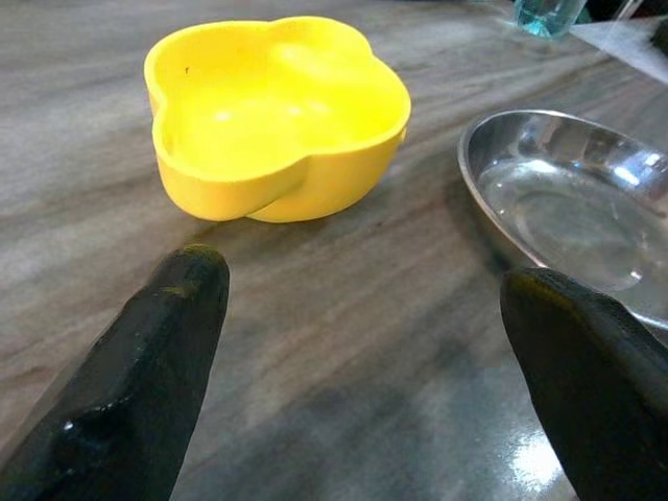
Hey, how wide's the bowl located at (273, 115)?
Just about 9.6 cm.
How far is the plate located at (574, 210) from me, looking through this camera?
About 23.2 cm.
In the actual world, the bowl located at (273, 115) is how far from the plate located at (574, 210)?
Around 17.1 cm.
